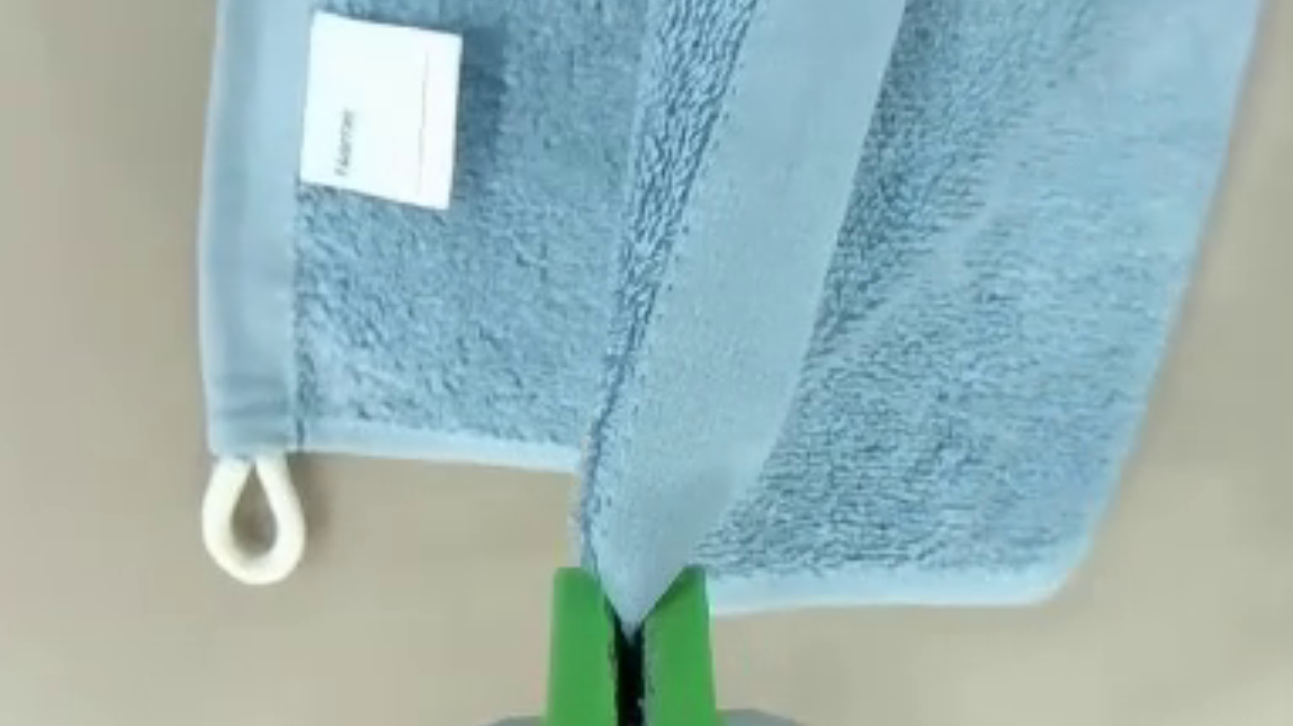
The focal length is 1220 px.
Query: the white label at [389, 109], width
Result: 2.8 cm
